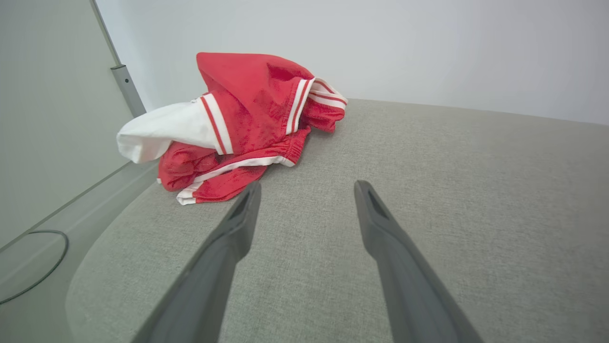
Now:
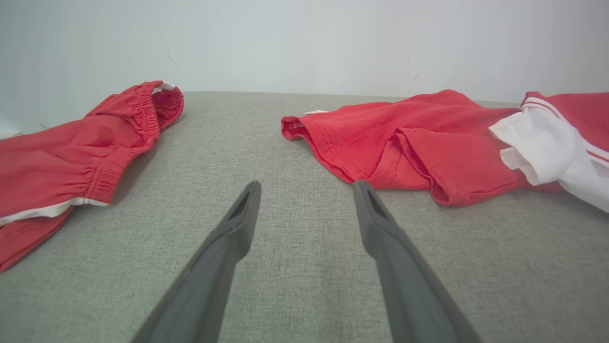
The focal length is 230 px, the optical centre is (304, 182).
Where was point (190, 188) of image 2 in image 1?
[347, 165]
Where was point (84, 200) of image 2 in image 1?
[283, 159]
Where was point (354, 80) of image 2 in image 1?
[457, 94]
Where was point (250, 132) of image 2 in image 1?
[382, 129]
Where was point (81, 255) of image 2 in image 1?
[280, 197]
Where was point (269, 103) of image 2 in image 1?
[388, 108]
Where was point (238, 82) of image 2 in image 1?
[344, 89]
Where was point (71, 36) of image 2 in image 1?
[217, 44]
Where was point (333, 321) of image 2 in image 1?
[482, 269]
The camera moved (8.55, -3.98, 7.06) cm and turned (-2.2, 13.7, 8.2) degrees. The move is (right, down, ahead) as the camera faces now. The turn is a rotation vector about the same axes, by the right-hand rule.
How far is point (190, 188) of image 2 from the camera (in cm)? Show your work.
Same point in image 1: (347, 165)
Lens distortion: small
Corrected for the turn = (347, 165) rotated by (2.2, -13.7, -8.2) degrees = (288, 154)
Parallax in x = 288 - 190 = 98 px
Pixels from centre = 288 - 304 = -16 px
Depth = (focal length × move right - pixels from centre × move ahead) / parallax = (230 × 8.55 - (-16) × 7.06) / 98 = (1966.5 - (-112.96)) / 98 = 2079.46 / 98 = 21.2 cm
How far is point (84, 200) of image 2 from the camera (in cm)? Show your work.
Same point in image 1: (283, 159)
Lens distortion: too large to triangulate
Depth ≈ 17.4 cm
